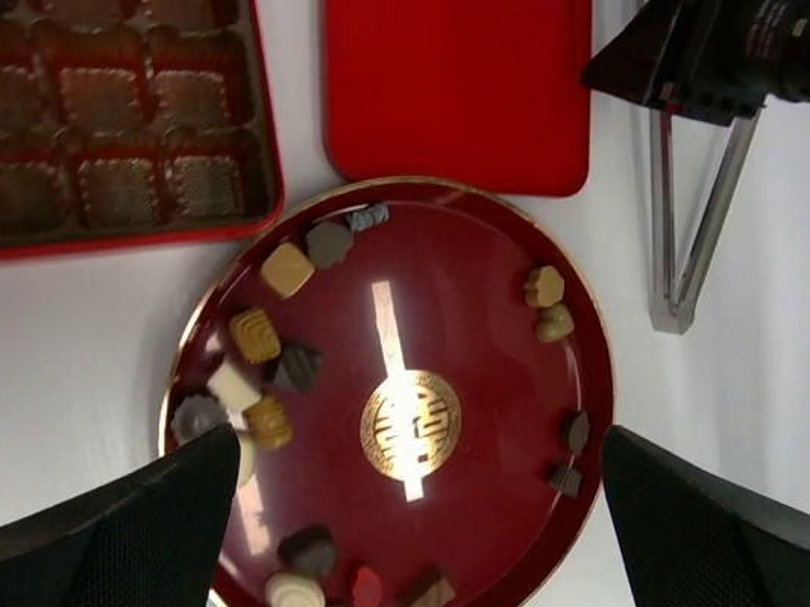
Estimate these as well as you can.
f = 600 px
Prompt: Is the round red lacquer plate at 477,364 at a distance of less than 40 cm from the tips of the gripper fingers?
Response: Yes

